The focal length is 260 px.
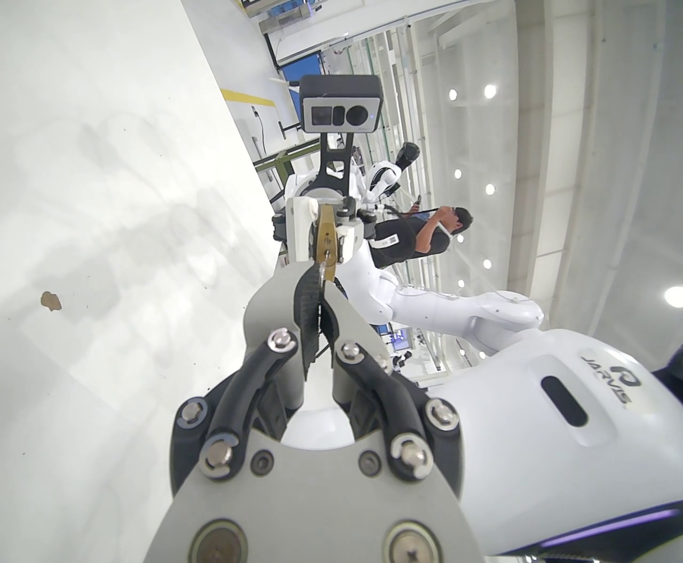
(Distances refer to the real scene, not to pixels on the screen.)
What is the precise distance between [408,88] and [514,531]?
579.3 cm

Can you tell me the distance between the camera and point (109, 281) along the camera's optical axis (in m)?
0.208

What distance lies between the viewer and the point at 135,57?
0.960ft

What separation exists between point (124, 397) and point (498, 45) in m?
4.783

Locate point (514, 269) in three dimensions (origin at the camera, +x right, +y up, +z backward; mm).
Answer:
(3214, 250, -4160)

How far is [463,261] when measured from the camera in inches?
205.57

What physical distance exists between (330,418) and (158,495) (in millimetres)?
261

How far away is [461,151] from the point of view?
173.06 inches

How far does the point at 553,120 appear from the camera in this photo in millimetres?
2483

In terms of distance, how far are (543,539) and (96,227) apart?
55.4 centimetres

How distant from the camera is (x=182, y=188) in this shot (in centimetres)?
33.8

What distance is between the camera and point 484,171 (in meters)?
4.035

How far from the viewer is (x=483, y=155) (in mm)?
3941

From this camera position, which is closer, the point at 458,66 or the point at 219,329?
the point at 219,329

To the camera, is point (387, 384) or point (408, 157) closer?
point (387, 384)

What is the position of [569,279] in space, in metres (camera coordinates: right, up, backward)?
(3.355, 0.073, -3.286)

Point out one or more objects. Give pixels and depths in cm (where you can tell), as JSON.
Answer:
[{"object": "thin silvery key", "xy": [322, 273]}, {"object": "brass lock", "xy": [325, 243], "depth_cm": 15.1}]

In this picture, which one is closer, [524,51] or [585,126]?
[585,126]
